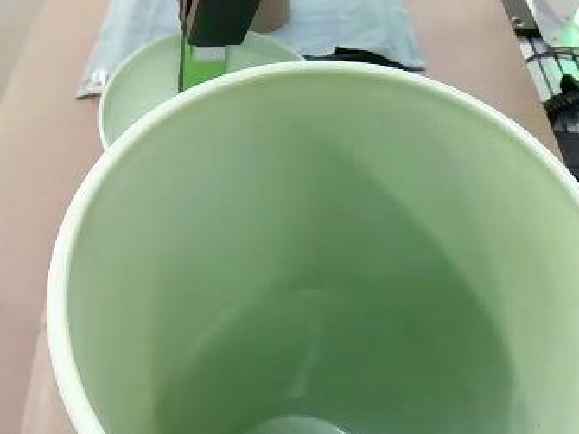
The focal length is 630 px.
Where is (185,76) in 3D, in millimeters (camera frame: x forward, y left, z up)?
(308, 53, 70)

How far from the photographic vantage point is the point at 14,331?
49.9cm

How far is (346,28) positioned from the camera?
0.676m

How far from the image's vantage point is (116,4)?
0.759m

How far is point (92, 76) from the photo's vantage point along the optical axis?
673 millimetres

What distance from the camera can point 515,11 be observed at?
3.034 ft

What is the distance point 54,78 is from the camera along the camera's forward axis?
689mm

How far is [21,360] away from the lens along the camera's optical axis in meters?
0.483

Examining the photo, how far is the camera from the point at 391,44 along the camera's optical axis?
25.36 inches

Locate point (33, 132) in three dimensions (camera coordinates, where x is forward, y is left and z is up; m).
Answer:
(0.641, 0.278, 0.094)

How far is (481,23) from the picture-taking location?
689mm
